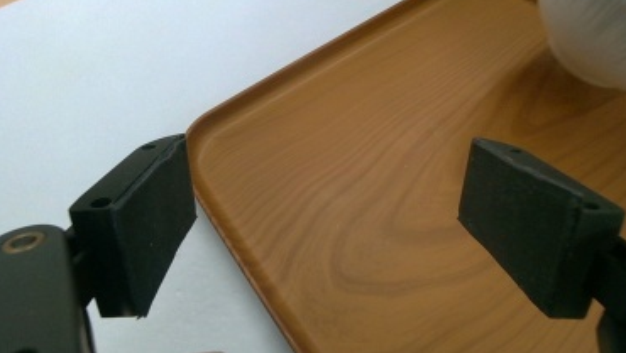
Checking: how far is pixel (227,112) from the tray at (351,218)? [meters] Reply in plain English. Between pixel (227,112) and the tray at (351,218), the distance is 0.104 m.
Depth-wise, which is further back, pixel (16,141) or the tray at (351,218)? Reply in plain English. Looking at pixel (16,141) and the tray at (351,218), the one further back is pixel (16,141).
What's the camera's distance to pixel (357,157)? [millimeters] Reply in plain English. The camera is separated from pixel (357,157) by 222 mm.
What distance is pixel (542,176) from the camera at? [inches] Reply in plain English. The depth of pixel (542,176) is 3.2 in.
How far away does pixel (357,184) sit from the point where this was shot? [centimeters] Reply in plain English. The z-distance from the camera to pixel (357,184) is 21.4 cm.
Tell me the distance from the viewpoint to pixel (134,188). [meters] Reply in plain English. The depth of pixel (134,188) is 0.076 m.
